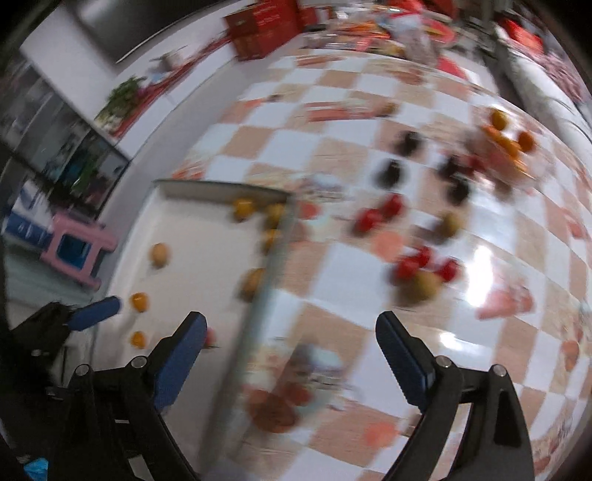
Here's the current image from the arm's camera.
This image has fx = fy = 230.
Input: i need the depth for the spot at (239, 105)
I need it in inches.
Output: around 13.0 in
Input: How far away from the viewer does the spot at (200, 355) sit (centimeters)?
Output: around 19.9 cm
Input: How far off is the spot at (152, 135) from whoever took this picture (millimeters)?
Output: around 1344 mm
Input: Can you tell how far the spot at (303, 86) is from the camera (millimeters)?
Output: around 313 mm
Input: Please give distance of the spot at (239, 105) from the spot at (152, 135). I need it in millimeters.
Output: around 1548 mm
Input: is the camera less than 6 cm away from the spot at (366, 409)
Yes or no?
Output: no
